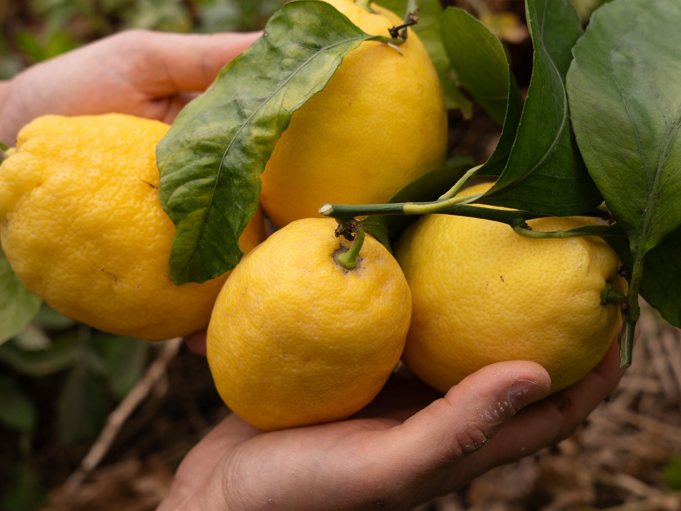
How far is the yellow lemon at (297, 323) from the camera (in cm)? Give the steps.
Edges: (309, 217), (309, 425)
Actual span ≈ 7.3 cm
Span in pixels = 425 − 217 = 208 px
Focal length ≈ 1380 px
Distance = focal length × actual span ÷ span in pixels = 1380 × 7.3 ÷ 208 = 48.4 cm
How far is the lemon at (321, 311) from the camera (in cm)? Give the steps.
Edges: (309, 217), (309, 424)
Actual span ≈ 7.3 cm
Span in pixels = 424 − 217 = 207 px
Distance = focal length × actual span ÷ span in pixels = 1380 × 7.3 ÷ 207 = 48.7 cm
